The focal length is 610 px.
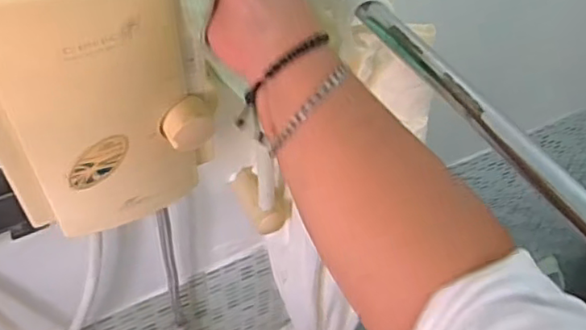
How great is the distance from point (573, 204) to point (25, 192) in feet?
1.303

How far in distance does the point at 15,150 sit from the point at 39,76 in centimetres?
7.3

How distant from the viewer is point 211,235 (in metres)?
0.820

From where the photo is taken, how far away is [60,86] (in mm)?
423

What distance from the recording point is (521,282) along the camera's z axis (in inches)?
12.02

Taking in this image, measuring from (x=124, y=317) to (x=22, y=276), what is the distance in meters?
0.183

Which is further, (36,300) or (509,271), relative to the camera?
(36,300)

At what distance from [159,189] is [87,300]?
0.795 feet

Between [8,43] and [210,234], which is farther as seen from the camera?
[210,234]

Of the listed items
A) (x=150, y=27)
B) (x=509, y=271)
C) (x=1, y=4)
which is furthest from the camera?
(x=150, y=27)

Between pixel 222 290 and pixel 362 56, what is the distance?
51.1 cm

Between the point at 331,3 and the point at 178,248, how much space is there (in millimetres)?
395

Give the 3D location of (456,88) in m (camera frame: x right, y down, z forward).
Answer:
(0.114, -0.054, 0.414)

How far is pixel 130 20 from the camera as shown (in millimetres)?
396

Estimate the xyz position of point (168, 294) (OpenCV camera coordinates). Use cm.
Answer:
(-16.4, 16.9, 82.5)

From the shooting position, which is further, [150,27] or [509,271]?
[150,27]

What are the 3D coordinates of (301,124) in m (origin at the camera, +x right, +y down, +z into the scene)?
(0.005, -0.024, 0.351)

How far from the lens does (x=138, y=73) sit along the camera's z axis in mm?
445

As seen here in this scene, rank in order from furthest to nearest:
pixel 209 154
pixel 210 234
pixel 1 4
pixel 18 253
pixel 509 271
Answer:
pixel 210 234 → pixel 18 253 → pixel 209 154 → pixel 1 4 → pixel 509 271

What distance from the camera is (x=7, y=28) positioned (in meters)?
0.372

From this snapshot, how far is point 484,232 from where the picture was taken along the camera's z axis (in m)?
0.332

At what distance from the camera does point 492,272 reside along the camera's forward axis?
1.024 ft

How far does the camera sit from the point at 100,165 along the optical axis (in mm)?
483
